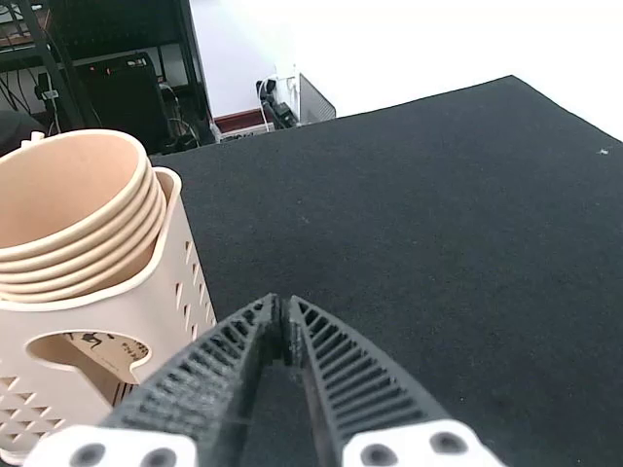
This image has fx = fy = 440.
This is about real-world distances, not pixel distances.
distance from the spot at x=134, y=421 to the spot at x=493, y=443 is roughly 246 millimeters
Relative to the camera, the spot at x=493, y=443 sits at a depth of 266 millimeters.
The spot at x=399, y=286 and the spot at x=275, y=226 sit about 128 millimeters from each other.
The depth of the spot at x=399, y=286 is 351 millimeters.
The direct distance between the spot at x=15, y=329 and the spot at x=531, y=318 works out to 316 millimeters.
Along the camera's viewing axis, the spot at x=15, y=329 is 174 millimeters out.
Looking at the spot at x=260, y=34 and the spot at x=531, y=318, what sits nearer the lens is the spot at x=531, y=318.
